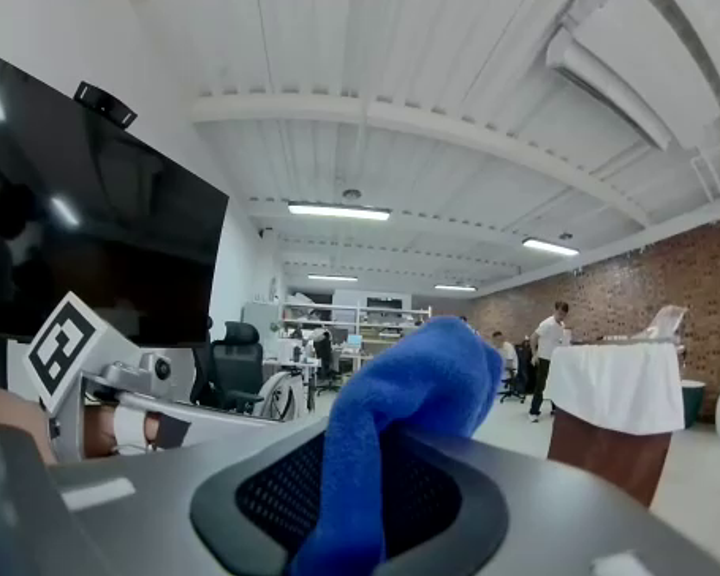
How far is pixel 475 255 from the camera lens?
442.5 cm

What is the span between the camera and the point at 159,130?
48.77 inches

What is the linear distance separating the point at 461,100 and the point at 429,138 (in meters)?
0.49

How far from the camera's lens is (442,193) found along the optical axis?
2.89m

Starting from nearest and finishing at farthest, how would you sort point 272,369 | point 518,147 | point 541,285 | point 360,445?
1. point 360,445
2. point 518,147
3. point 272,369
4. point 541,285

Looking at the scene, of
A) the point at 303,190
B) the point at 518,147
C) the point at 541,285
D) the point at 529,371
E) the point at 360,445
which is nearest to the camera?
the point at 360,445

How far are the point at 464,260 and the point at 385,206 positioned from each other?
222.9cm

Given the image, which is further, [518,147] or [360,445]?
[518,147]

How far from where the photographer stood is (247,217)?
129.89 inches

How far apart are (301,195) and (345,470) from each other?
11.121ft

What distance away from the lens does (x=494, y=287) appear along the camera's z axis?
474.2cm

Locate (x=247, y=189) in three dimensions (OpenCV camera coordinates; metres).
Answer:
(-1.489, -1.336, 2.911)

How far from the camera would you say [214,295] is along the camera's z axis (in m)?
2.37

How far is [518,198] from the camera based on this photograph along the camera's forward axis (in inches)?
107.68

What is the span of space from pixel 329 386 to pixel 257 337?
2.71 metres

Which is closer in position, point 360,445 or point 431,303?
point 360,445

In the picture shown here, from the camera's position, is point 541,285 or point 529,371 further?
point 541,285

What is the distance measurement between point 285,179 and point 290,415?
2604 millimetres

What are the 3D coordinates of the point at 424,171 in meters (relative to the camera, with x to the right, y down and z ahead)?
(0.725, -1.310, 2.513)

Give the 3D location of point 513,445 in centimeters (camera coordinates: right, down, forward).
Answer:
(167.3, 167.6, 201.3)

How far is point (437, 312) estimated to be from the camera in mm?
4698

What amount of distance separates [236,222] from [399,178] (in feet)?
7.01

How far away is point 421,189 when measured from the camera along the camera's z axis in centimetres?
283.8
